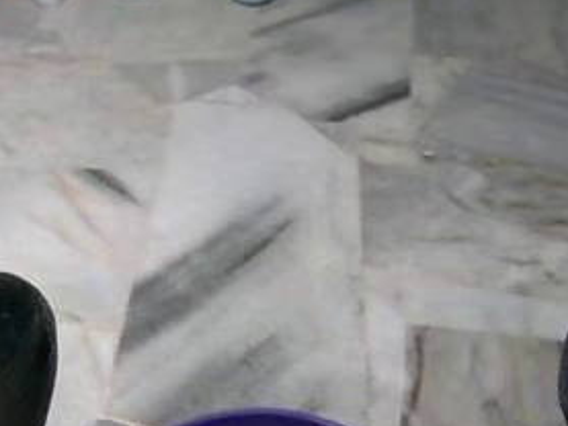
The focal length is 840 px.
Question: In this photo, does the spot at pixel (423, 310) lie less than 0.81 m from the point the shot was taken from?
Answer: no

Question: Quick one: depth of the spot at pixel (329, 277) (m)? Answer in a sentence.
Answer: In this image, the depth of the spot at pixel (329, 277) is roughly 1.176 m.

